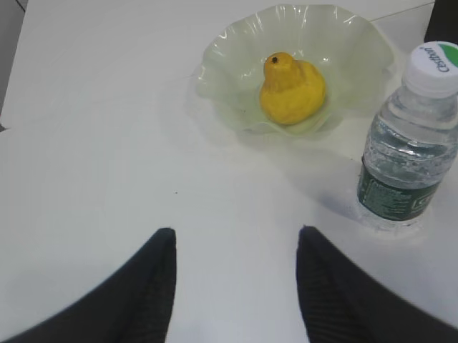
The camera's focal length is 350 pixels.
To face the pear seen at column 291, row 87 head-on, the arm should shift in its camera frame up.
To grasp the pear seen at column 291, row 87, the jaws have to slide right.
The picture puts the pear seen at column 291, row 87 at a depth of 372 millimeters.
